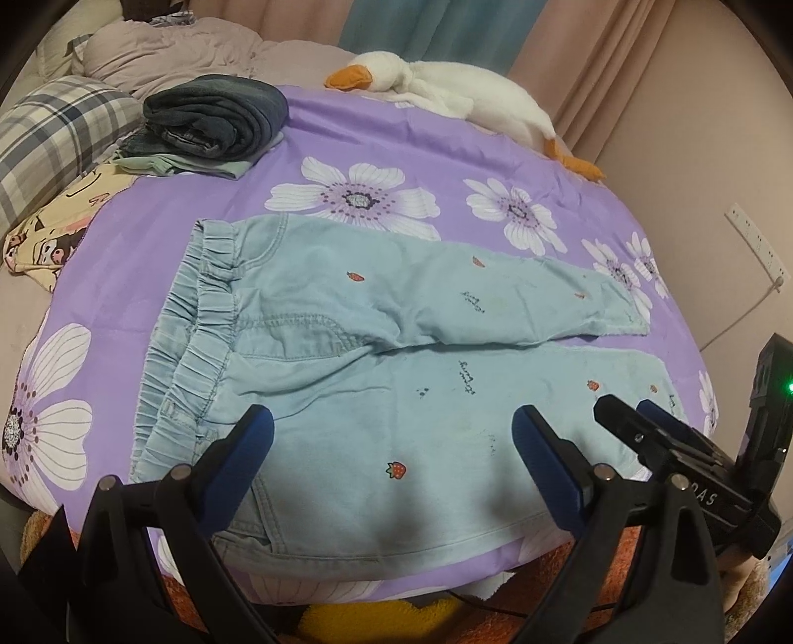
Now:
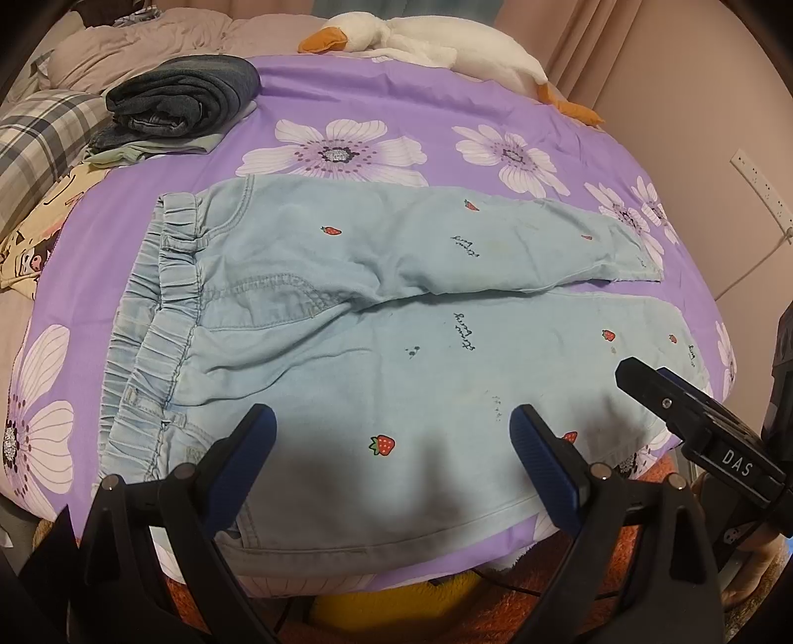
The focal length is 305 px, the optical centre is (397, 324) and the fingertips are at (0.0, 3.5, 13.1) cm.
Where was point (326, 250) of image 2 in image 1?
[352, 296]
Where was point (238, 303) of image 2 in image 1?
[271, 335]
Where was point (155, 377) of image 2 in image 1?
[192, 394]
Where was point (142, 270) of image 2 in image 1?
[181, 290]
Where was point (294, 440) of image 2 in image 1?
[319, 460]
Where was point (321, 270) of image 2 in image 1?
[349, 314]
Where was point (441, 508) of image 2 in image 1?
[443, 526]
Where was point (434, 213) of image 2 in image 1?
[447, 269]
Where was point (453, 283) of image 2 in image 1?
[461, 335]
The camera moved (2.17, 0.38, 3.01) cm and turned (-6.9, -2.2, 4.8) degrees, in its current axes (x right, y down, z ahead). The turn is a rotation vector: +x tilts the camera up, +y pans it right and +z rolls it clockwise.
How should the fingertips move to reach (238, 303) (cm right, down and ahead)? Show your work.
Same point in image 1: (271, 335)
Lens distortion: too large to triangulate
Depth ≈ 17.9 cm
Right of the camera ≈ -10.3 cm
Down from the camera ≈ -1.3 cm
Offset = (right, down, depth) - fingertips = (-10.3, -1.3, 17.9) - (0.0, 3.5, 13.1) = (-10.3, -4.8, 4.8) cm
Between the fingers? no
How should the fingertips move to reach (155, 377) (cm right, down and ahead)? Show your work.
Same point in image 1: (192, 394)
Lens distortion: too large to triangulate
Depth ≈ 12.9 cm
Right of the camera ≈ -13.5 cm
Down from the camera ≈ 3.0 cm
Offset = (right, down, depth) - fingertips = (-13.5, 3.0, 12.9) - (0.0, 3.5, 13.1) = (-13.5, -0.5, -0.2) cm
Between the fingers? no
